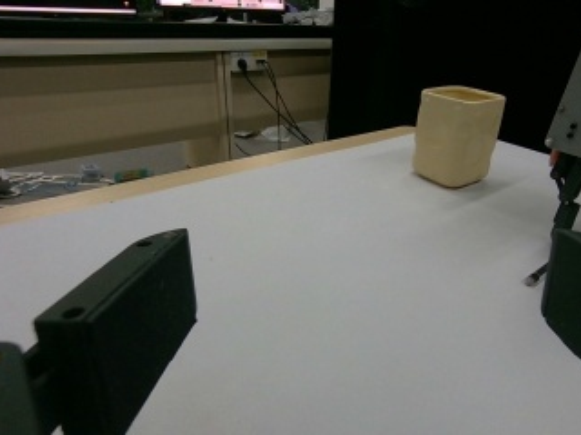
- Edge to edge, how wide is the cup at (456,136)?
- 9.8cm.
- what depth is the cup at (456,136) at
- 46.5cm.
